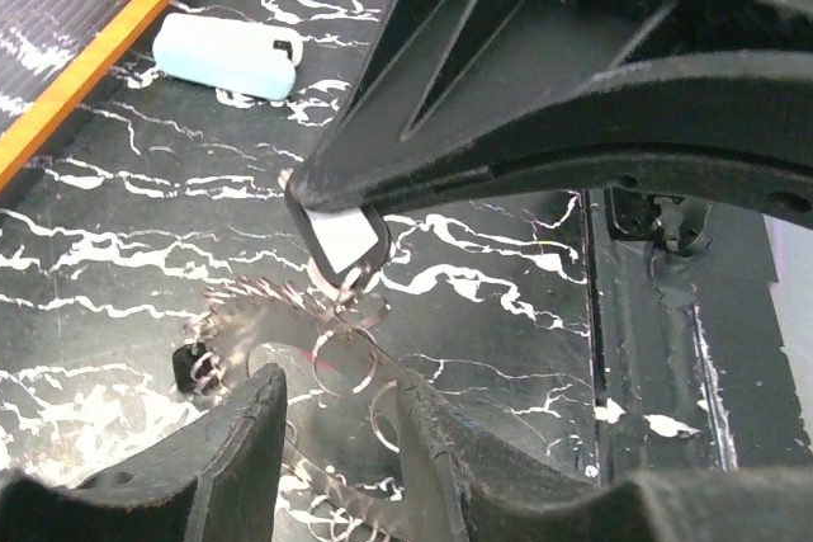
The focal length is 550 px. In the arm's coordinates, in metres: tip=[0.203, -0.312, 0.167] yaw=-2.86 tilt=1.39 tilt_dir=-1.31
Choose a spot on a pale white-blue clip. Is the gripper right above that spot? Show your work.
Pale white-blue clip: pixel (236, 56)
Going straight down, the gripper lands at: (317, 490)
Offset right in the image ≈ -0.067 m
Offset up in the image ≈ 0.296 m
Image right, in the arm's axes = (cos(yaw), sin(yaw)) = (cos(-2.86), sin(-2.86)) = (-0.961, -0.278)
Image up, in the arm's axes = (-sin(yaw), cos(yaw)) = (0.278, -0.961)
Move = offset right × image right + offset up × image up = -0.067 × (-0.961, -0.278) + 0.296 × (0.278, -0.961) = (0.147, -0.266) m
New position = tip + move = (0.203, -0.312) + (0.147, -0.266) = (0.350, -0.578) m
Distance to move = √(0.147² + (-0.266)²) = 0.304 m
Lined up (within 0.02 m)? 0.304 ≥ 0.02, so no
